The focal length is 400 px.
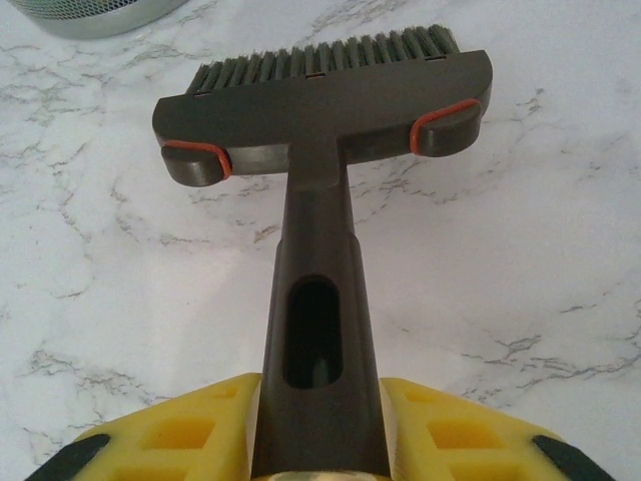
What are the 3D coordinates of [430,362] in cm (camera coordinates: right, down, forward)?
(4.8, 5.2, 17.2)

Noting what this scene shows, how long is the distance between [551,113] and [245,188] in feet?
0.529

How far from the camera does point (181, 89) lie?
25.2cm

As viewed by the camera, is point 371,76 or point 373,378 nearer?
point 373,378

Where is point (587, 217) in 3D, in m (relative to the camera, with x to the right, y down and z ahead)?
(0.120, -0.012, 0.175)

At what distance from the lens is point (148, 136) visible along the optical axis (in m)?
0.247

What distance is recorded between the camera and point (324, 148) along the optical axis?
5.45 inches

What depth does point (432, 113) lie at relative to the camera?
0.141m

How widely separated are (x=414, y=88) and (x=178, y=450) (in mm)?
143

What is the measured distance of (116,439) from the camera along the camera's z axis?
0.063 m

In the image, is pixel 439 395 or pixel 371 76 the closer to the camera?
pixel 439 395

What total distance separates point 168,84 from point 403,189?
17.1 centimetres

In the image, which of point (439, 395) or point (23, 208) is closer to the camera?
point (439, 395)

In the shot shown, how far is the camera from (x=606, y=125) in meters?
0.185

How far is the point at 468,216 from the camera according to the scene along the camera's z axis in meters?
0.187

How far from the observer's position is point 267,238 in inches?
8.16

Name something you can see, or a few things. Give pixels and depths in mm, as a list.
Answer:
- white marble table (521, 251): 177 mm

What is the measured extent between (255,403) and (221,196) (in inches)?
6.17
